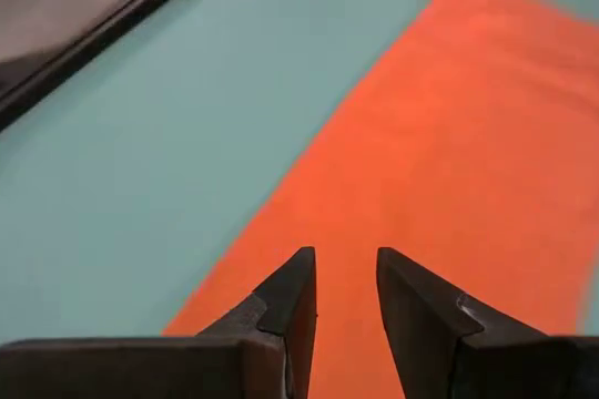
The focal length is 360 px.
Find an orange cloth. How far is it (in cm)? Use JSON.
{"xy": [460, 167], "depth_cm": 31.3}
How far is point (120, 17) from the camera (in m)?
0.40
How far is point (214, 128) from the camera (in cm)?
34.6
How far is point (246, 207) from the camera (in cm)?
30.4
